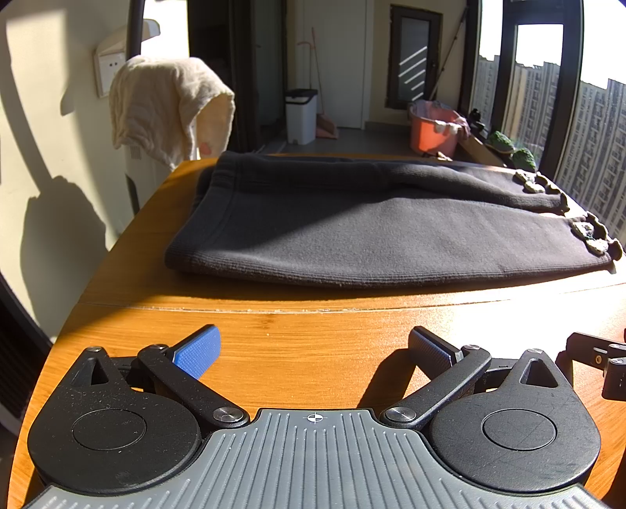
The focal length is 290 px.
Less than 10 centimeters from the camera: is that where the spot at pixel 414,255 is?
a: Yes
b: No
b

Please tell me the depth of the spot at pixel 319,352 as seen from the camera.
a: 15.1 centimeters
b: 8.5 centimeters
a

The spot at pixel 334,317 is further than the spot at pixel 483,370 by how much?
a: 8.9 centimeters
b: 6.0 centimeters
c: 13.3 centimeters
a

